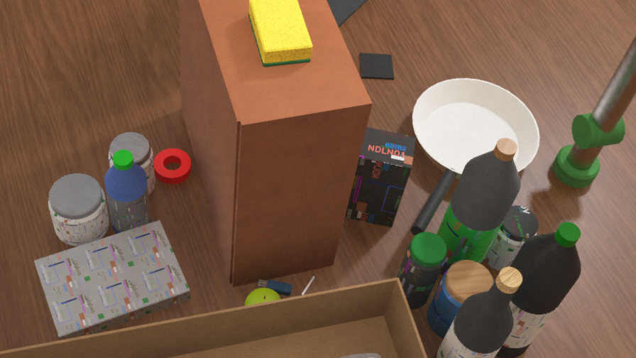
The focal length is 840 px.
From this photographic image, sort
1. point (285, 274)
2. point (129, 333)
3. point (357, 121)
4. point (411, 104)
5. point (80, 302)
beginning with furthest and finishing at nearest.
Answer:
point (411, 104)
point (285, 274)
point (80, 302)
point (129, 333)
point (357, 121)

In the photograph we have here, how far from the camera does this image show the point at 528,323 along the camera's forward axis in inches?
48.98

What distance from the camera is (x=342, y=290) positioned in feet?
4.099

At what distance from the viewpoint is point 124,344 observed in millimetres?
1208

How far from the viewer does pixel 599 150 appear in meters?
1.500

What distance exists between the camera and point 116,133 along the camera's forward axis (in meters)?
1.524

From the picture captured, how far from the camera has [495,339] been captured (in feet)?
3.773

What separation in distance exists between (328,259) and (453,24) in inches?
26.19

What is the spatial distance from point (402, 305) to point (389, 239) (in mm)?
209

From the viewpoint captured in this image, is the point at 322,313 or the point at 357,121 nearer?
the point at 357,121

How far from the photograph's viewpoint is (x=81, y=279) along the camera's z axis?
4.307ft

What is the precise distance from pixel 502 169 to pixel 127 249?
0.602 m

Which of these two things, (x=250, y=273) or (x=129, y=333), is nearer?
(x=129, y=333)

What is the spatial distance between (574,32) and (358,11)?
0.470 m

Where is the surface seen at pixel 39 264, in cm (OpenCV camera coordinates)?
(-43.6, 13.4, 132.0)

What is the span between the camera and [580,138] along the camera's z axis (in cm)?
148.4

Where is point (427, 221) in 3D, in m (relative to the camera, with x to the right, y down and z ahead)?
(0.182, 0.070, 1.402)
